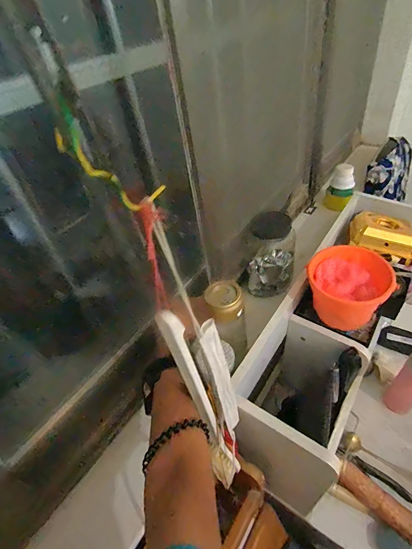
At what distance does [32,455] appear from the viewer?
460 mm

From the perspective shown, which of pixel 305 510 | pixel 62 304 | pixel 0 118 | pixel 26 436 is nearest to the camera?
pixel 0 118

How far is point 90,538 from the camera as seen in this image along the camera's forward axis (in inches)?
17.27

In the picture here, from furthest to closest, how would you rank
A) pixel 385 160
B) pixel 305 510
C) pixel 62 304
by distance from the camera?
pixel 385 160
pixel 305 510
pixel 62 304

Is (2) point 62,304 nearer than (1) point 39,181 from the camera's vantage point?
No

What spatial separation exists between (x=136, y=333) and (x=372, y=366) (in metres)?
0.632

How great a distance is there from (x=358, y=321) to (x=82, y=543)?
54.3 centimetres

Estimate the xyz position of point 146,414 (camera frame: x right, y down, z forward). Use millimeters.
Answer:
(-93, 228, 521)

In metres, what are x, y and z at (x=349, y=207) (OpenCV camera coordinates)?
(0.373, -0.174, 0.781)

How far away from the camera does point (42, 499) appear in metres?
0.446

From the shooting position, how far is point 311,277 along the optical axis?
588mm

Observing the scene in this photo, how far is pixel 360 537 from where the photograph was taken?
614 mm

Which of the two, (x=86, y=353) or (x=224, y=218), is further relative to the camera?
(x=224, y=218)

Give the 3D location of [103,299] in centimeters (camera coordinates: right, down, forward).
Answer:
(-17.1, 4.1, 54.8)

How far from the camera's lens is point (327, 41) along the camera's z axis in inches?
28.27

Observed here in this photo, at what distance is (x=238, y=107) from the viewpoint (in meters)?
0.809

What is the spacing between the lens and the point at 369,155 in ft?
3.859

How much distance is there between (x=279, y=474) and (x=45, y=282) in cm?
61.4

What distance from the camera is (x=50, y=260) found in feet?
1.663

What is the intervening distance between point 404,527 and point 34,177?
86.1 cm

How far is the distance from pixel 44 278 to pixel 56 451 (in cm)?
25.4

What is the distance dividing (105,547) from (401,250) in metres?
0.744

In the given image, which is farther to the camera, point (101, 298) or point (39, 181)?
point (101, 298)
